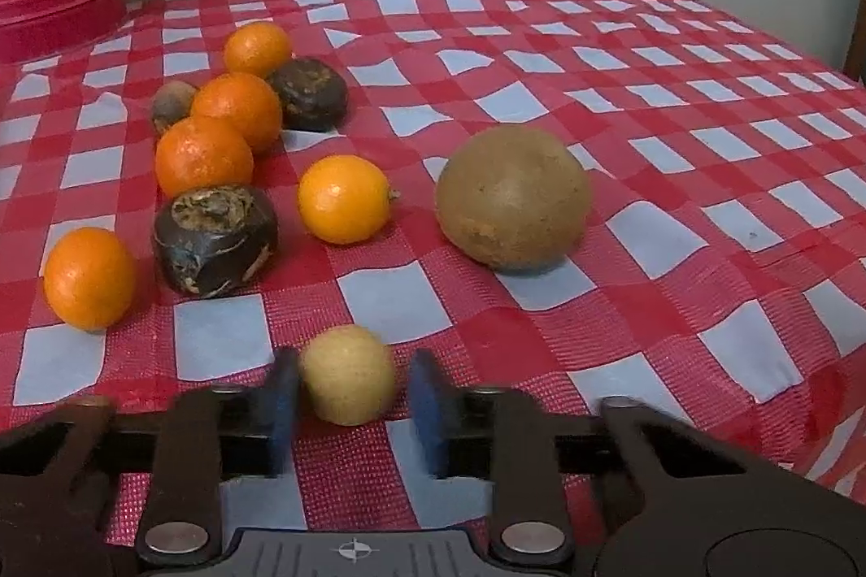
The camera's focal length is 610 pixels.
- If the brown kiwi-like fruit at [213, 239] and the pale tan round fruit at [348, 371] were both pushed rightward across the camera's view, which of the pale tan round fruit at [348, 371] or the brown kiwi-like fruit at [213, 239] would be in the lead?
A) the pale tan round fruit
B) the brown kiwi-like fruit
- A
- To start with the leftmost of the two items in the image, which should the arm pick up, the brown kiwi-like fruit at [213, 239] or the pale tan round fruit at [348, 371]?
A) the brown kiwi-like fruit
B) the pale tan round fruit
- A
